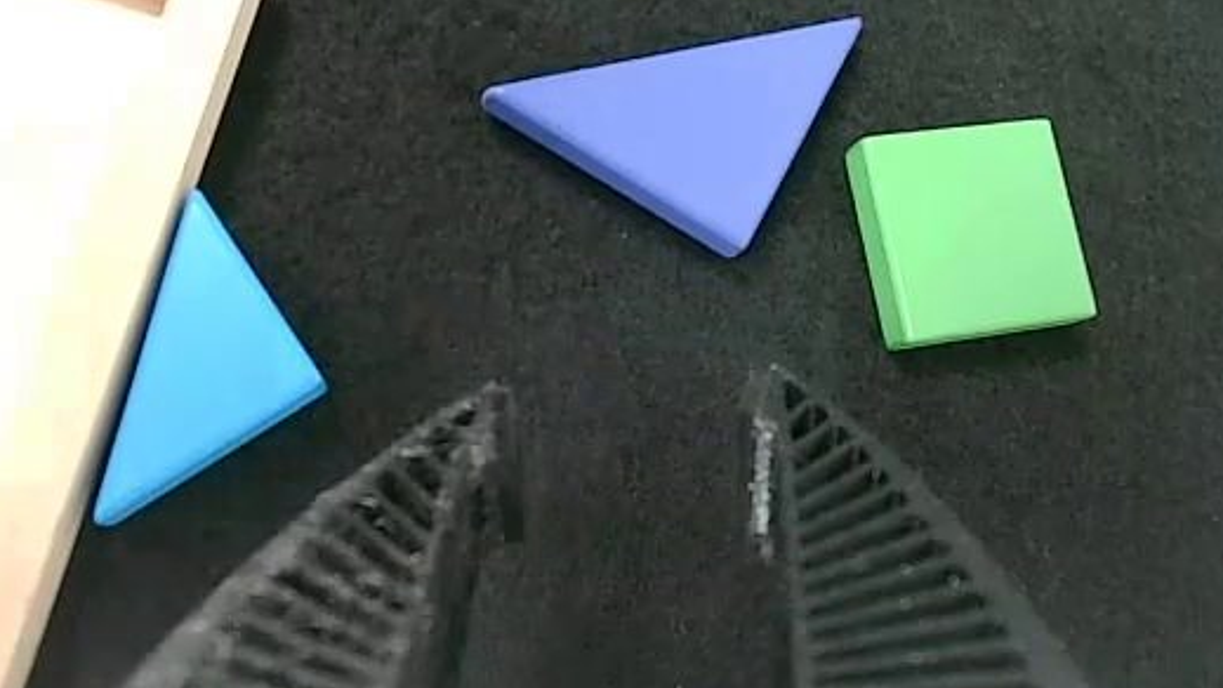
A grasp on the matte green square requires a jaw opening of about 4 cm.
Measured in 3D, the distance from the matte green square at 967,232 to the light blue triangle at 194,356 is 12 cm.
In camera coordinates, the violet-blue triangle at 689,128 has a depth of 17 cm.
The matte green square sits 18 cm from the camera.
